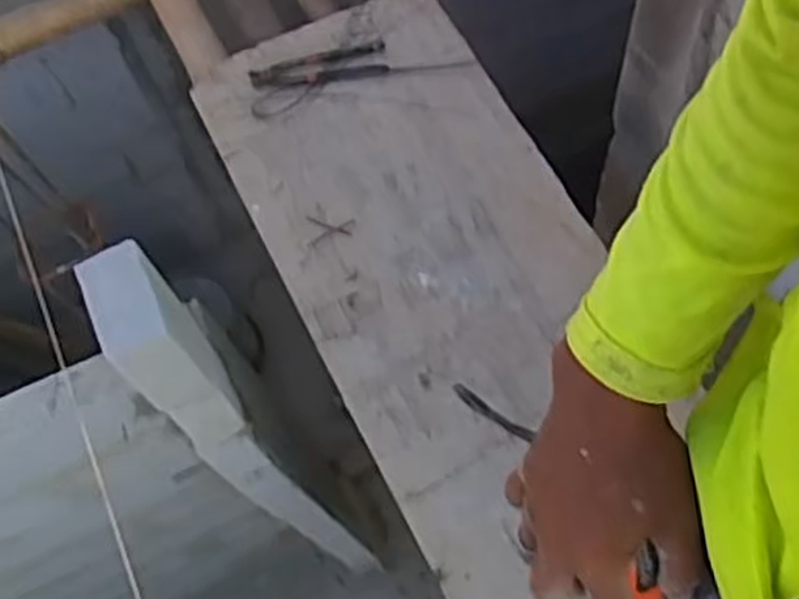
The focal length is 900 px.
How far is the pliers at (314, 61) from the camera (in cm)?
148.9
